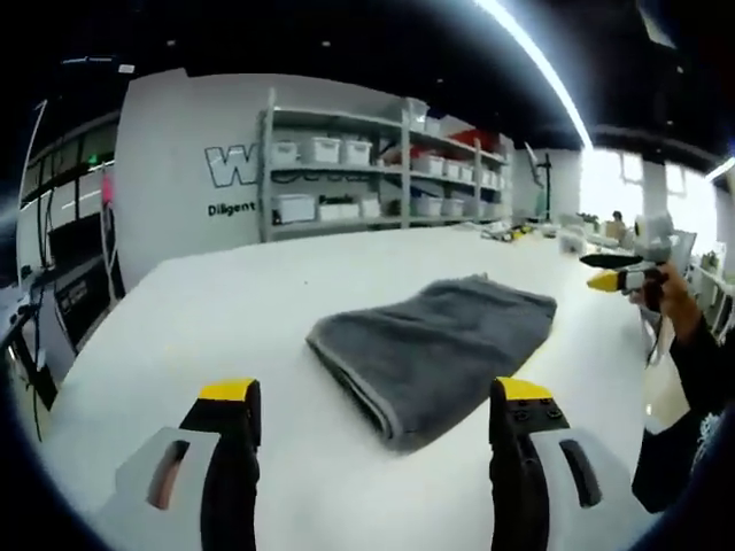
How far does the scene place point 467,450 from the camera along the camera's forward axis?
0.453 ft

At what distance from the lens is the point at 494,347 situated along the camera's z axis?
0.221 meters

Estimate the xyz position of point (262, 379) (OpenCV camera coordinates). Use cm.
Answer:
(-11.3, 10.9, 21.7)

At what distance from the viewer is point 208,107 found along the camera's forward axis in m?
1.796

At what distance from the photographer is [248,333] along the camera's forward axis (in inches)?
11.92

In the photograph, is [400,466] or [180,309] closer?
[400,466]

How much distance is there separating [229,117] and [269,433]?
10.115ft

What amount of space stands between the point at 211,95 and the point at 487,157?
4354mm

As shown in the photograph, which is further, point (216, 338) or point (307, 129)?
point (307, 129)

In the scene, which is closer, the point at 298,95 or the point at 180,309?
the point at 180,309

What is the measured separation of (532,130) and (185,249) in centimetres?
649.8

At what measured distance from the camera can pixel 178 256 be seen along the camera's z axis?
207.8cm

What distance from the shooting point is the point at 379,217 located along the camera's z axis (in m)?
2.880

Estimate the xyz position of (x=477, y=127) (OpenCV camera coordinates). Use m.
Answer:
(2.288, -3.172, 4.228)

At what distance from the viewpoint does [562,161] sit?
4.165 metres

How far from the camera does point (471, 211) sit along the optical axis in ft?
12.535

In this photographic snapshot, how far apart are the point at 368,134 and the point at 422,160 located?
0.817 metres

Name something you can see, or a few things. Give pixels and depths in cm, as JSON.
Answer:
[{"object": "white table", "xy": [207, 334], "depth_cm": 28.8}, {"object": "folded grey towel", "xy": [434, 348], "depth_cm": 23.3}]
